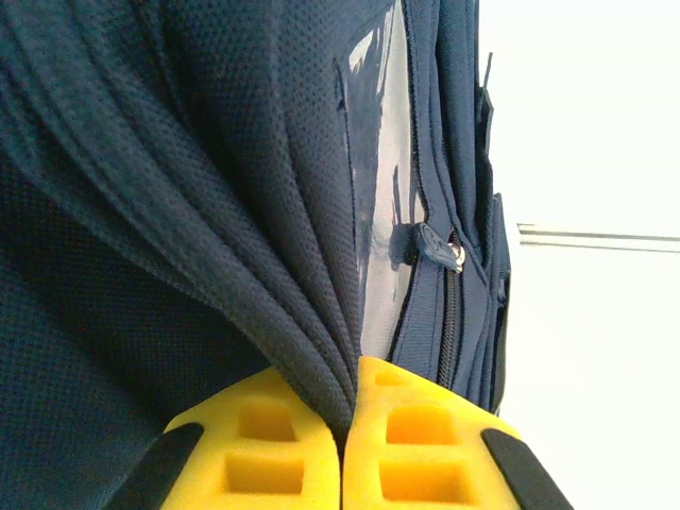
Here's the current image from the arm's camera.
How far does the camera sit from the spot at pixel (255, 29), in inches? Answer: approx. 2.1 inches
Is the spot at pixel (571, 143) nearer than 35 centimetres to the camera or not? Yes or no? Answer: no
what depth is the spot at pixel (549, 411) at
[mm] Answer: approx. 614 millimetres
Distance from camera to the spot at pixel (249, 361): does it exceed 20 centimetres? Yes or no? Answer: no
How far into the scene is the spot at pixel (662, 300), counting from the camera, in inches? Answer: approx. 23.4 inches
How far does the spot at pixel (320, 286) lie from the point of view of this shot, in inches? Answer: approx. 2.6 inches
